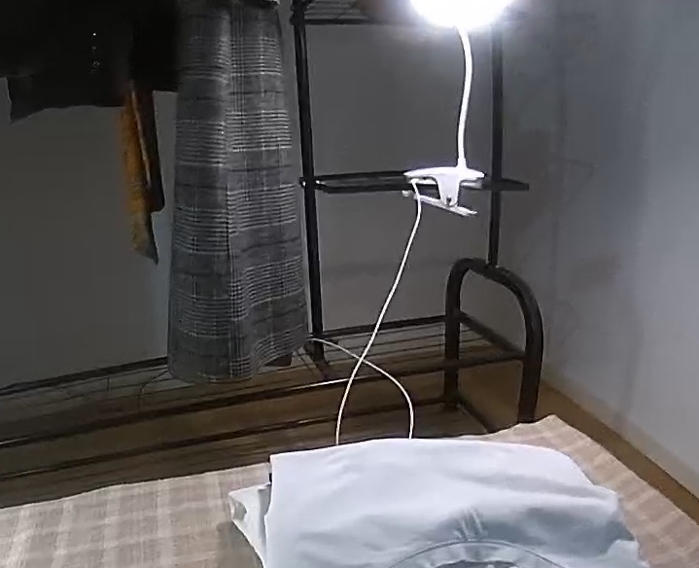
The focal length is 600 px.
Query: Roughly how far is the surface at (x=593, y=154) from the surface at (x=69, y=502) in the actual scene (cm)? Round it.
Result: 123 cm
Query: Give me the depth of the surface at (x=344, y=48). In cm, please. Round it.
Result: 142 cm
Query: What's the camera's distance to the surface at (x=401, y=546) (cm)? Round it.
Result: 34 cm
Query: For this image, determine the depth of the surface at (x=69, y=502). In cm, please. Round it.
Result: 50 cm
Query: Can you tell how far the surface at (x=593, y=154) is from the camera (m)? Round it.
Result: 1.26 m
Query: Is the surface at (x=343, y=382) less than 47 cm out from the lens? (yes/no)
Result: no
